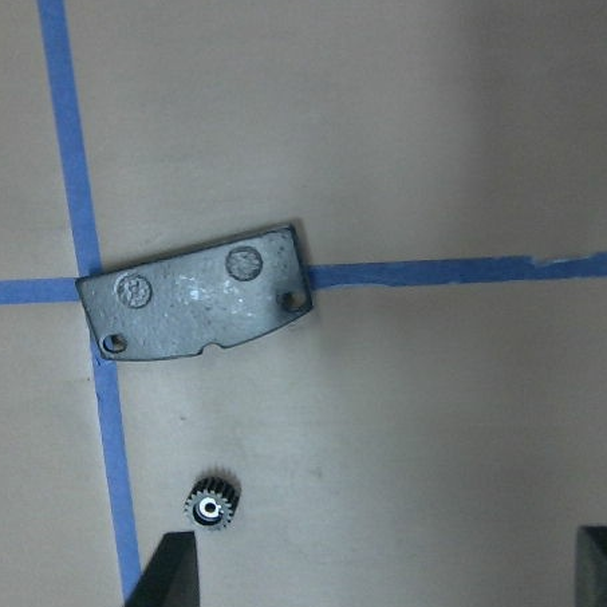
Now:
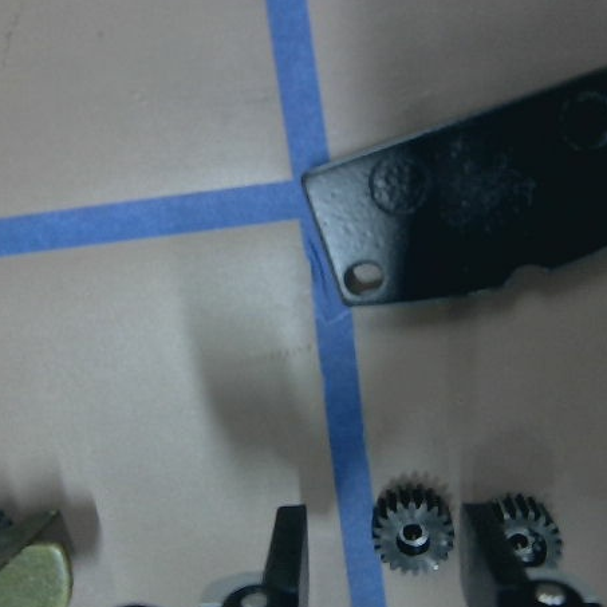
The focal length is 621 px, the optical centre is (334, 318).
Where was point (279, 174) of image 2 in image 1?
[70, 273]
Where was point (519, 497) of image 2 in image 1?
[219, 479]
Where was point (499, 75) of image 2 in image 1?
[203, 226]
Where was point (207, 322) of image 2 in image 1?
[25, 358]
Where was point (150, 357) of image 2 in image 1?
out of view
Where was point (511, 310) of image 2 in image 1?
[213, 365]
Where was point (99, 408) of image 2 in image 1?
out of view
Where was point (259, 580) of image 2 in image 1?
on the gripper
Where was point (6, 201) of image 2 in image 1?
out of view
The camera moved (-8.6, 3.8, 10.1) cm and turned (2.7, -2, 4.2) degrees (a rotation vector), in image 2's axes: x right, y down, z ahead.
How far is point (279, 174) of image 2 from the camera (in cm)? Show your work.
Match in image 1: (70, 273)
Lens distortion: small
Without the rotation = (70, 273) rotated by (-2.7, 2, -4.2) degrees = (94, 321)
Shift in x = 94 - 279 = -185 px
Pixels from centre = 94 - 334 = -240 px
Depth = (focal length * move right - pixels from centre * move ahead) / shift = (621 * (-8.6) - (-240) * 10.1) / (-185) = (-5340.6 - (-2424)) / (-185) = -2916.6 / (-185) = 15.8 cm
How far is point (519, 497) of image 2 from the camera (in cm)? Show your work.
Match in image 1: (219, 479)
Lens distortion: small
Without the rotation = (219, 479) rotated by (-2.7, 2, -4.2) degrees = (253, 517)
Shift in x = 253 - 519 = -266 px
Pixels from centre = 253 - 334 = -81 px
Depth = (focal length * move right - pixels from centre * move ahead) / shift = (621 * (-8.6) - (-81) * 10.1) / (-266) = (-5340.6 - (-818.1)) / (-266) = -4522.5 / (-266) = 17.0 cm
